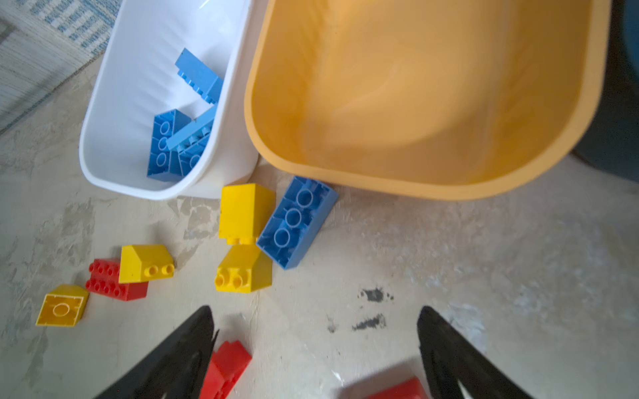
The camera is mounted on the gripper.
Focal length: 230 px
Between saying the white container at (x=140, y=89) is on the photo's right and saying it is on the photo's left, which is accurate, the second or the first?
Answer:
the second
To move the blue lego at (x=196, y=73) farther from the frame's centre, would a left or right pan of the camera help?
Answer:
right
